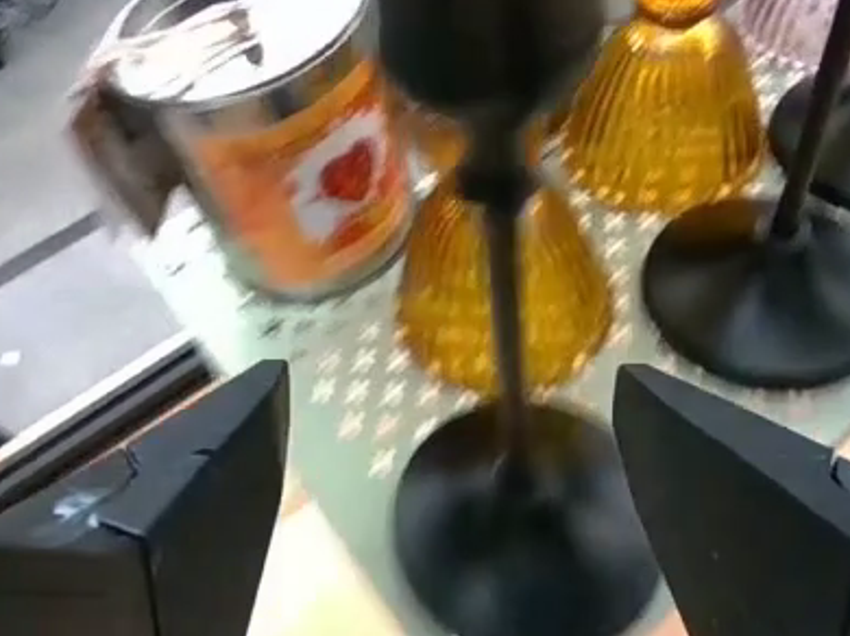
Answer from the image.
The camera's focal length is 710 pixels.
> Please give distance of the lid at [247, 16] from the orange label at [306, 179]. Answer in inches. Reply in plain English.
Going straight from the lid at [247, 16] to the orange label at [306, 179] covers 2.0 inches.
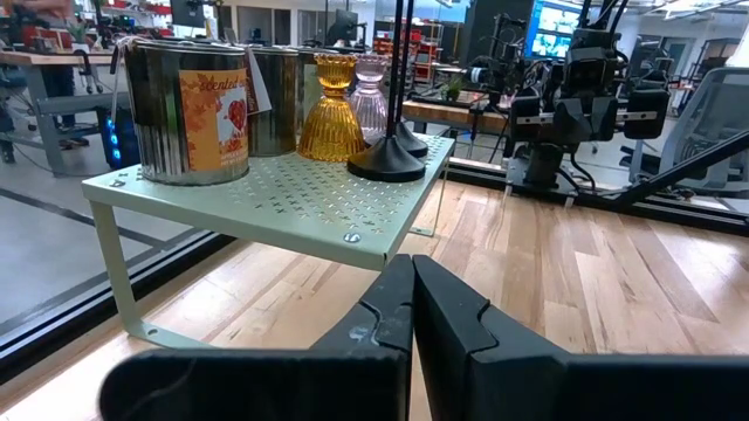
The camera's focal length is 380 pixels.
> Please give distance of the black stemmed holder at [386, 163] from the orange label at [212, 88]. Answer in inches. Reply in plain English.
Going straight from the black stemmed holder at [386, 163] to the orange label at [212, 88] covers 5.4 inches.
